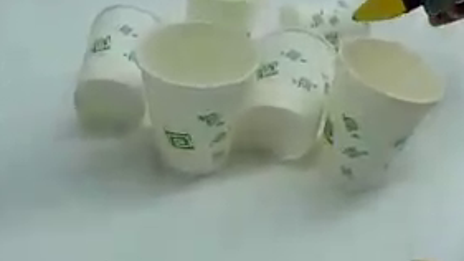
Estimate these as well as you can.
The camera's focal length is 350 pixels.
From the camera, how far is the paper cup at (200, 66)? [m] 0.222 meters
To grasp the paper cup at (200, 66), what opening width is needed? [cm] 5.6 centimeters
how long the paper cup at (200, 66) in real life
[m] 0.096 meters
